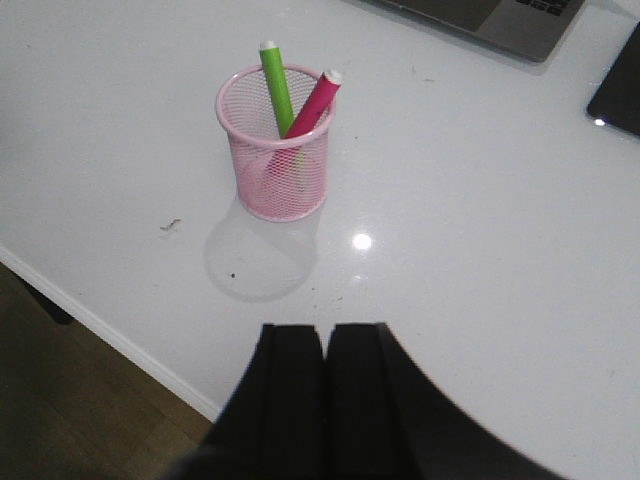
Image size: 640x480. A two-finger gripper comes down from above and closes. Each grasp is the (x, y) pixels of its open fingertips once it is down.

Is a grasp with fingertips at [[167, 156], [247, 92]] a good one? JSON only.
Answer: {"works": false, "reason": "finger_hits_object"}

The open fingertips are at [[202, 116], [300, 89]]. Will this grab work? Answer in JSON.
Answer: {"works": true}

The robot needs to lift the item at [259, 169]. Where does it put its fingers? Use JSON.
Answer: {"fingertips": [[221, 150], [305, 92]]}

